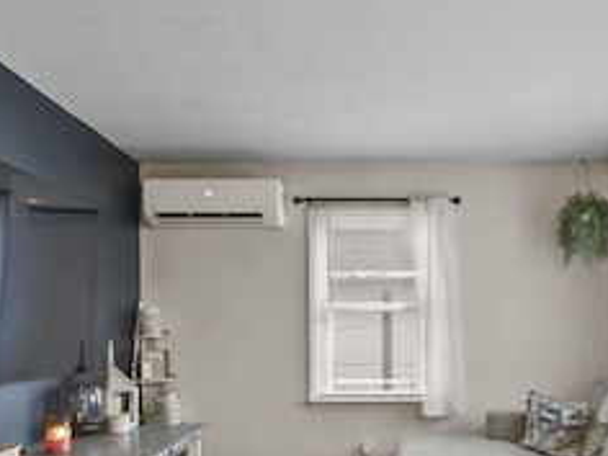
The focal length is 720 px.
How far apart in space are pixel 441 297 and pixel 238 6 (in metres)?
2.66

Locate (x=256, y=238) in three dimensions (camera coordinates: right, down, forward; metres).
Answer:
(-0.31, 0.10, 5.17)

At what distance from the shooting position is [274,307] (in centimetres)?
508

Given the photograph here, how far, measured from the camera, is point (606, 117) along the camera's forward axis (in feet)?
13.1

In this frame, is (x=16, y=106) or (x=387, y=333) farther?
(x=387, y=333)

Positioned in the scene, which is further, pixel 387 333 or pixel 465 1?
pixel 387 333

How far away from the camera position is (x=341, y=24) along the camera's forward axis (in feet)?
9.64

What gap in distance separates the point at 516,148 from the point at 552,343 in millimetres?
1382

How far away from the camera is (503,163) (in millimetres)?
5036

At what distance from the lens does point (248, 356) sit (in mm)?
5064

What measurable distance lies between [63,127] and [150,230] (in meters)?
1.27

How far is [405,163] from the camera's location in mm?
5114

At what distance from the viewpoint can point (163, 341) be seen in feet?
16.7

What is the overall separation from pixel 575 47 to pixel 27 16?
86.6 inches

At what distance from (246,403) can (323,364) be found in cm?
61

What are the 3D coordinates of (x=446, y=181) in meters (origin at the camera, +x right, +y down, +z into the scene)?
(1.03, -0.31, 5.07)

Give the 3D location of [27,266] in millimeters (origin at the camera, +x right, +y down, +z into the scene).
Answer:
(-1167, 191, 3246)

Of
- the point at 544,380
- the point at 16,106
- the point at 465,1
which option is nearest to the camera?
the point at 465,1

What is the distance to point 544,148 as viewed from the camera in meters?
4.65

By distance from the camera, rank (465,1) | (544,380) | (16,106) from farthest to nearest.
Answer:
(544,380) → (16,106) → (465,1)

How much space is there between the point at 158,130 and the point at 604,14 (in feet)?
8.74

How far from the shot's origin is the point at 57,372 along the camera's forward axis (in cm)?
352
